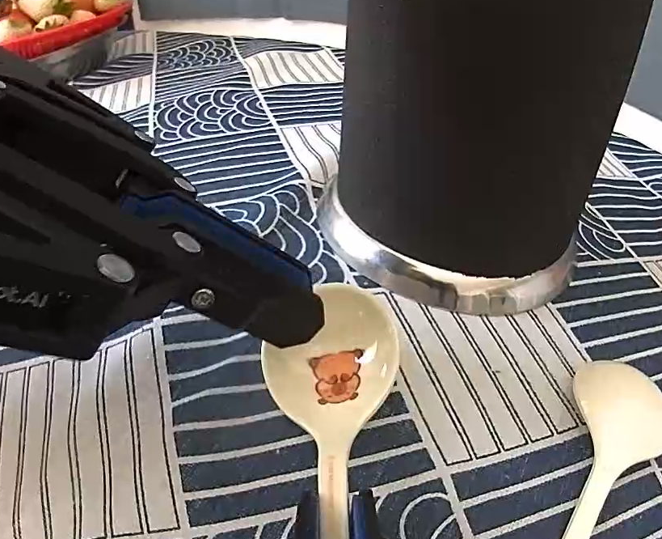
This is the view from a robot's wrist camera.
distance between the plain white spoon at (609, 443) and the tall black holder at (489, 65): 11.5 centimetres
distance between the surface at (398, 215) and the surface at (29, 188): 12.5 centimetres
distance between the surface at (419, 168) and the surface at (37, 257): 11.9 centimetres
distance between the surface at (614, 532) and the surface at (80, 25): 45.3 centimetres
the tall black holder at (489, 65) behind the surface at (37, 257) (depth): 5.6 centimetres
